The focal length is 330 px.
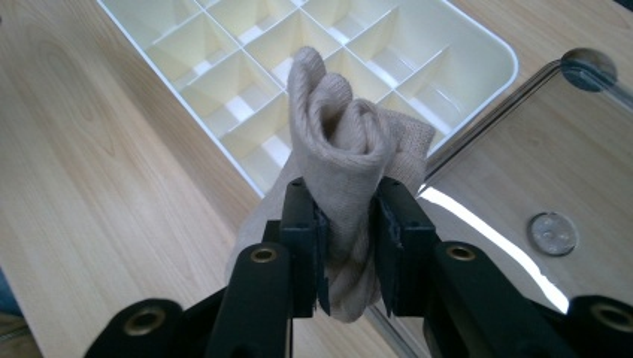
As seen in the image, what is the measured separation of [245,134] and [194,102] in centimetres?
5.8

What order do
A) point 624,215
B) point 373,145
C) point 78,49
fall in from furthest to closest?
point 78,49 → point 624,215 → point 373,145

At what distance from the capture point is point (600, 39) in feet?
1.042

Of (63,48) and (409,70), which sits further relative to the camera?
(63,48)

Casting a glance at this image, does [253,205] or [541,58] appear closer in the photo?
[253,205]

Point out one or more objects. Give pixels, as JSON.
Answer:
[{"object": "rolled beige sock", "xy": [344, 149]}]

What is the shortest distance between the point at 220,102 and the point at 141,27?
100mm

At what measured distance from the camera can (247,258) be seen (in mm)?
67

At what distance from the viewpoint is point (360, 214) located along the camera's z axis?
0.086m

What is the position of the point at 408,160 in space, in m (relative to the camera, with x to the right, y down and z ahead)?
(0.028, -0.006, 0.098)

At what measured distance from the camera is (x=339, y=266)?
9.2 cm

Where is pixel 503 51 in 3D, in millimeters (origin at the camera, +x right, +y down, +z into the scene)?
(132, -90, 227)

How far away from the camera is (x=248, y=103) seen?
1.011ft

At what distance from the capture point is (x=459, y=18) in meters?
0.241

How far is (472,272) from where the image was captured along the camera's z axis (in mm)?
62

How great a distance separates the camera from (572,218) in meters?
0.261

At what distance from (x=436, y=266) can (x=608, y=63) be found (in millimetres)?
373

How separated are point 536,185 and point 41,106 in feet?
1.549
